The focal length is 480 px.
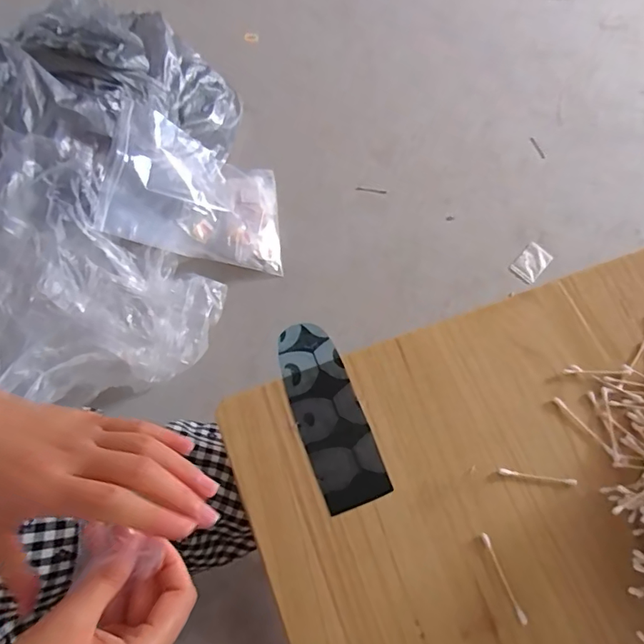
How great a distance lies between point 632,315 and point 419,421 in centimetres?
26.3

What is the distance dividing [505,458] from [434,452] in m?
0.066

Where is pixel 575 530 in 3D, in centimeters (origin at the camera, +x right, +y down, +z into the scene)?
(22.2, 18.3, 42.1)

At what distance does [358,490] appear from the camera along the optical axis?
415 mm

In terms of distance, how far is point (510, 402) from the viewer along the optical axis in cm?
46.1

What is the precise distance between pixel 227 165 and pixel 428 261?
0.505m

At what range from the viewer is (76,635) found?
0.251 metres

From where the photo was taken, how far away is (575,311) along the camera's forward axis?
0.495 meters

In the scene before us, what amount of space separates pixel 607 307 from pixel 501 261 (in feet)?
2.026

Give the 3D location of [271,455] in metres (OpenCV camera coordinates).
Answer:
(-0.044, 0.117, 0.420)

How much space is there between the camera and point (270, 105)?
1.257m

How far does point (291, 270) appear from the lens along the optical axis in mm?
1063

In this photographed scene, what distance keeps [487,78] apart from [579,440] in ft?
3.666

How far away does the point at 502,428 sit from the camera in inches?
17.75

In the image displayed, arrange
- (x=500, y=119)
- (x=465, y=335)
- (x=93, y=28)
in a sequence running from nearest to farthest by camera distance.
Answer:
(x=465, y=335), (x=93, y=28), (x=500, y=119)

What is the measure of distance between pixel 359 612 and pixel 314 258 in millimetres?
794

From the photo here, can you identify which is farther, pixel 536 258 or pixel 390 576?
pixel 536 258

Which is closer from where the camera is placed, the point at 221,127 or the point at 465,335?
the point at 465,335

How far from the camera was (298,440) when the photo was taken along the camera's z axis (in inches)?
16.77

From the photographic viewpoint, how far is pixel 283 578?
1.264 feet

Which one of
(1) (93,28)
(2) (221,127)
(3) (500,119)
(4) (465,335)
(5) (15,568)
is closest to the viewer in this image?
(5) (15,568)

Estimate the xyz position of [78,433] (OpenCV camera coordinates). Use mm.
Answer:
(-145, 66, 285)

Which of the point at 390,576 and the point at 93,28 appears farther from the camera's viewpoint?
the point at 93,28
